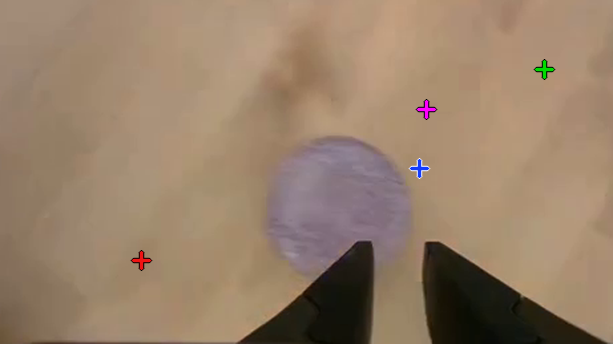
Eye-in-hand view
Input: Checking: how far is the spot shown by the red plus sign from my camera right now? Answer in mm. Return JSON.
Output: {"value_mm": 228}
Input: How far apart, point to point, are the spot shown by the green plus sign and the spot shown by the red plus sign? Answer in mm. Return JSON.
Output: {"value_mm": 237}
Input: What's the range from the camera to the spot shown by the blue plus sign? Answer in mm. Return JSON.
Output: {"value_mm": 223}
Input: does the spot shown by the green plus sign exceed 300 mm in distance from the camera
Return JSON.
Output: {"value": false}
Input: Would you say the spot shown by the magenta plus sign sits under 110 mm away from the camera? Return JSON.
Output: {"value": false}
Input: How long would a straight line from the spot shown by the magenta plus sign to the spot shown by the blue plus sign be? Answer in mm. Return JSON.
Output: {"value_mm": 32}
